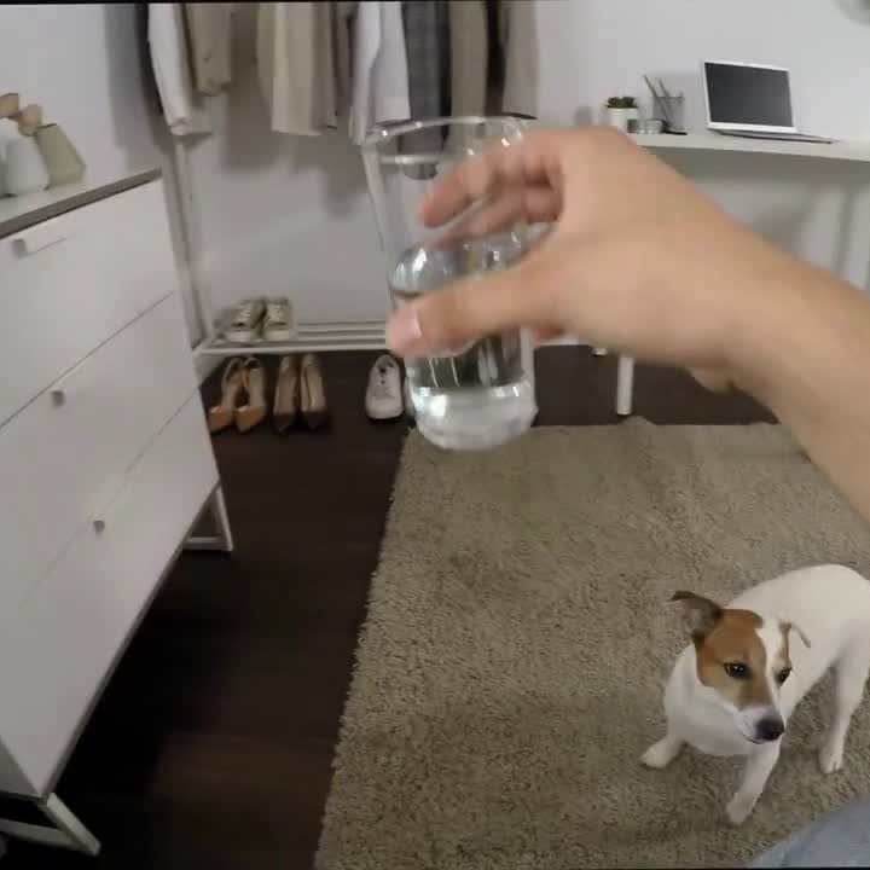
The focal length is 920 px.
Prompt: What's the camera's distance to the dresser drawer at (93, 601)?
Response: 144.3 cm or so.

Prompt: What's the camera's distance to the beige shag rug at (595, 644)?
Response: 142.5 cm or so.

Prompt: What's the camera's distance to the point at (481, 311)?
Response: 73.6 cm or so.

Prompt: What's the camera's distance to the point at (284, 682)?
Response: 162.3 cm or so.

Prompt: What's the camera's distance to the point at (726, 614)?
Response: 124.2 cm or so.

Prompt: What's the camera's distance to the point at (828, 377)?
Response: 72.7 cm or so.

